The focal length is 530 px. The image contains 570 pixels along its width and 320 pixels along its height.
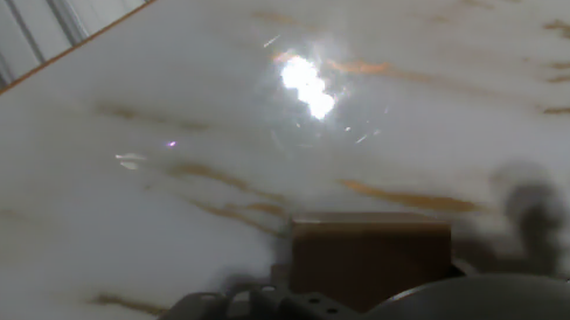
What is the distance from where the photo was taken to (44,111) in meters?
0.27

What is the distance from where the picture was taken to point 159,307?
0.892 ft

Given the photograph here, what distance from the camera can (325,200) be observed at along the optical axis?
0.870 ft

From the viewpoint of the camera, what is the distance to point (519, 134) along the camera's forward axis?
259 millimetres

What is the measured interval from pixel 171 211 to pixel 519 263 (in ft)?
0.57

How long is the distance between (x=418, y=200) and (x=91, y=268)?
0.17 m

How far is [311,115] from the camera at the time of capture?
0.26 m

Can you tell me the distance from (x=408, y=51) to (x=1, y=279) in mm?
239

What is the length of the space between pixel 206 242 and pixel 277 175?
0.164 ft

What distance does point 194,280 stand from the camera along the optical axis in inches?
10.64

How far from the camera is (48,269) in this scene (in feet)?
0.90

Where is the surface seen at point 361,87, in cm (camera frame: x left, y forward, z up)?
(-3.8, 26.2, 3.6)

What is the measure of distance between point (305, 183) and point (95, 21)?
13.7 centimetres

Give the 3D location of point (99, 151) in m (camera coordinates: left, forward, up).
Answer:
(0.095, 0.270, 0.005)

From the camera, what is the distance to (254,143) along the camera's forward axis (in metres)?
0.27

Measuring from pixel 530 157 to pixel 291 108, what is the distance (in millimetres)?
118

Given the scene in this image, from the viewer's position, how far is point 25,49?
27.3cm

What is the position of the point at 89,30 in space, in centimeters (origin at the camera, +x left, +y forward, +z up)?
(10.1, 27.0, 6.7)
